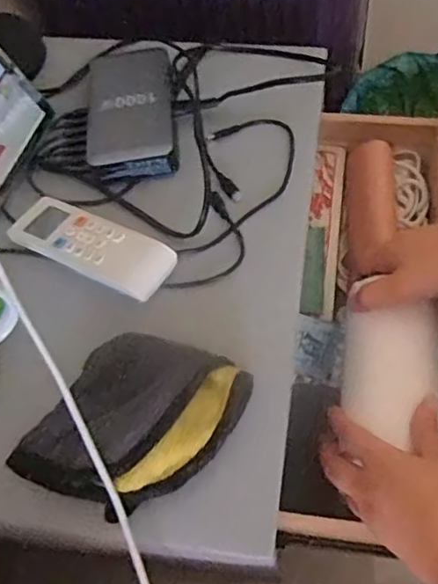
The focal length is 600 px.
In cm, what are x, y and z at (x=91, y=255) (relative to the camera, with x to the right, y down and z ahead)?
(-9.4, -2.7, 44.7)

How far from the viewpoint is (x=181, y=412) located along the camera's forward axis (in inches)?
15.09

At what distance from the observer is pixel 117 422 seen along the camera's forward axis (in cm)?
37.8

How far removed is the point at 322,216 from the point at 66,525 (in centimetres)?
35.9

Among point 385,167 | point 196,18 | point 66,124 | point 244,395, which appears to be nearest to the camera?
point 244,395

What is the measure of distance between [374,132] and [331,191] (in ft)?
0.246

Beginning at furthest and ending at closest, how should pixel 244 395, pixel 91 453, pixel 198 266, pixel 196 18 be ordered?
pixel 196 18 → pixel 198 266 → pixel 244 395 → pixel 91 453

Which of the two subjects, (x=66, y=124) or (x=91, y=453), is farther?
(x=66, y=124)

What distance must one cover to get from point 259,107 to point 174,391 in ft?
0.839

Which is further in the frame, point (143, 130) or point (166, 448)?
point (143, 130)

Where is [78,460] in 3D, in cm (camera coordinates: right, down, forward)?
(-8.3, 10.0, 36.5)

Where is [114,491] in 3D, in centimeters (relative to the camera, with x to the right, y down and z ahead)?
(-6.1, 11.6, 35.9)

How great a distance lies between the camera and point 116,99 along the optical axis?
0.501 meters

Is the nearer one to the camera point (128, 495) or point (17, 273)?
point (128, 495)

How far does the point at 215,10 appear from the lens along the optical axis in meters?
0.639

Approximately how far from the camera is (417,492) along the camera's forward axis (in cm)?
34.8

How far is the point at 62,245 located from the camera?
17.97 inches

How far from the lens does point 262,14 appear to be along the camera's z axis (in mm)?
632

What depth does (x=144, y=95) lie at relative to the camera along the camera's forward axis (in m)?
0.505

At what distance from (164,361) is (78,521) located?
113 millimetres

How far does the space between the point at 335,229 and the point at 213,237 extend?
0.166 m

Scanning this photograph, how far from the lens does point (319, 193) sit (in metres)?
0.602
